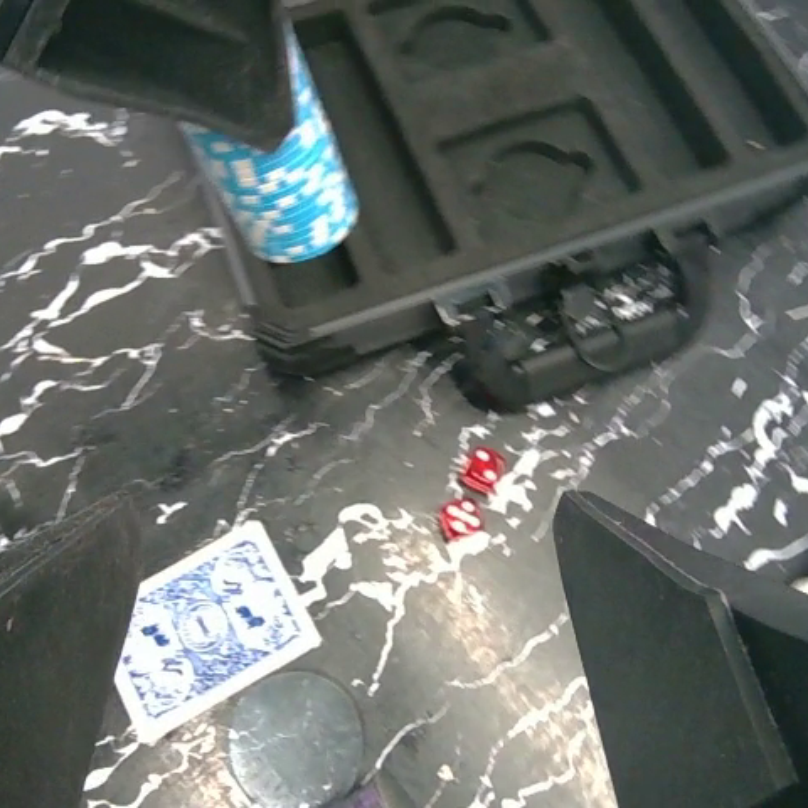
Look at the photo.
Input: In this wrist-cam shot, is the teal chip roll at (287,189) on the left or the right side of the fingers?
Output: Confirmed: left.
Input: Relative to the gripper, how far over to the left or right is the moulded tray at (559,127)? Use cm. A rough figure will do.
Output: Maybe 12cm right.
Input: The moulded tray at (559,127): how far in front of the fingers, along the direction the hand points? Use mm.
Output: Estimated 293mm.
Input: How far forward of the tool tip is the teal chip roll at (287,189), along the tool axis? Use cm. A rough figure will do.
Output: Close to 11cm.
